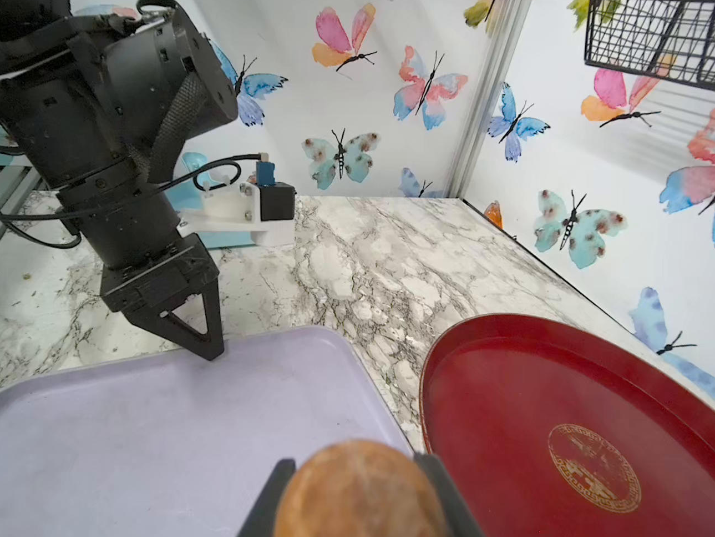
Say which is nearer to the lens: point <26, 70> or point <653, 257>.
point <26, 70>

Measure the straight-line distance from point <495, 197> to point <367, 160>.
26.0 cm

i need the depth for point <480, 406>
33.5 cm

